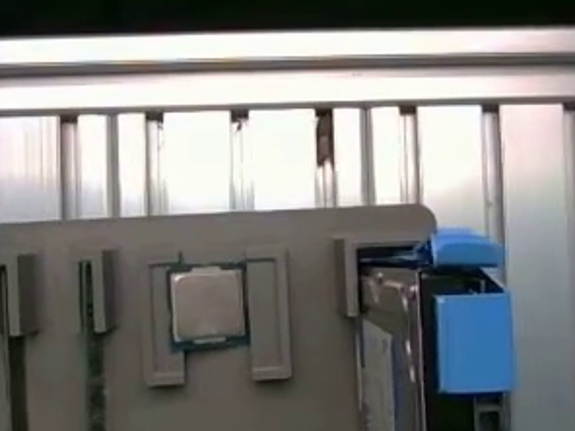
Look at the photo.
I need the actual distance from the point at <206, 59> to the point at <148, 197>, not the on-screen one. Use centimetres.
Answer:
The point at <148, 197> lies at a distance from the point at <206, 59> of about 7.0 cm.
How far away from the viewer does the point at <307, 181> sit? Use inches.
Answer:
The point at <307, 181> sits 14.3 in from the camera.
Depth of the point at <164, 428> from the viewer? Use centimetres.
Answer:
The point at <164, 428> appears at a camera distance of 34.9 cm.
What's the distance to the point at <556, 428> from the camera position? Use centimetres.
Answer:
In this image, the depth of the point at <556, 428> is roughly 35.7 cm.
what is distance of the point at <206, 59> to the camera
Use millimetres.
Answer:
The depth of the point at <206, 59> is 365 mm.
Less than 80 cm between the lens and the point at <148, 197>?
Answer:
Yes
